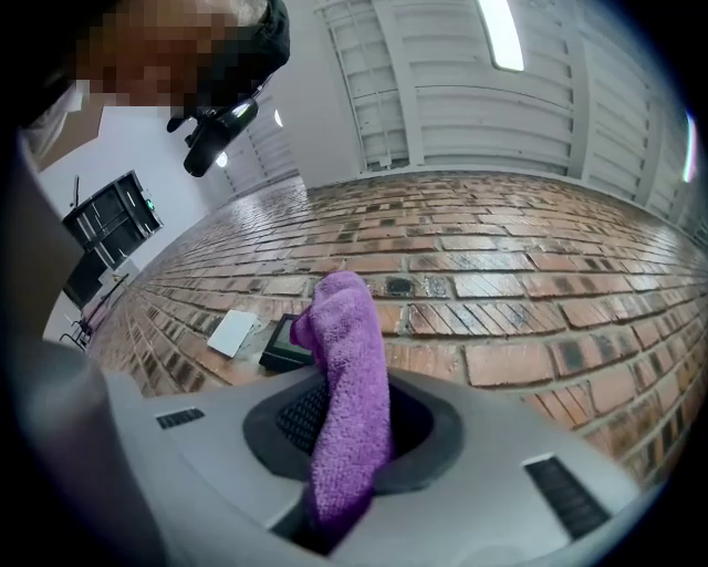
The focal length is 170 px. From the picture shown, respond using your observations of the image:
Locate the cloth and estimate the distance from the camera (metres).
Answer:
(347, 398), 0.074 metres

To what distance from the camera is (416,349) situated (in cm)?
18.3

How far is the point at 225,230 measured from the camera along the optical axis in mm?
941

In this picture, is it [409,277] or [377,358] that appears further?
[409,277]

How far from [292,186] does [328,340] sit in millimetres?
1863

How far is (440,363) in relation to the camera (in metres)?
0.16

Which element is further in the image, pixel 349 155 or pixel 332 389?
pixel 349 155

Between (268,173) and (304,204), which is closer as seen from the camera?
(304,204)

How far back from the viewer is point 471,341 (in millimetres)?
170

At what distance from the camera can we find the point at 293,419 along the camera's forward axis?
6.1 centimetres

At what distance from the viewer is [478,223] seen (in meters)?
0.34

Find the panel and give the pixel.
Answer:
(285,341)

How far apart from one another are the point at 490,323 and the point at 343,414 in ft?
0.68

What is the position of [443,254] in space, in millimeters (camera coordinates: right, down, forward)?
(163, -53, 290)

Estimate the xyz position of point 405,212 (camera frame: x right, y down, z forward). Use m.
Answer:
(0.146, -0.206, 0.459)

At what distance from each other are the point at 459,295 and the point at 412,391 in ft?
0.65

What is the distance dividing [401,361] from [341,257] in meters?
0.24

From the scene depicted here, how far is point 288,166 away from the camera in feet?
10.95

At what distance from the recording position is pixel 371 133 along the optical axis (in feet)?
3.31
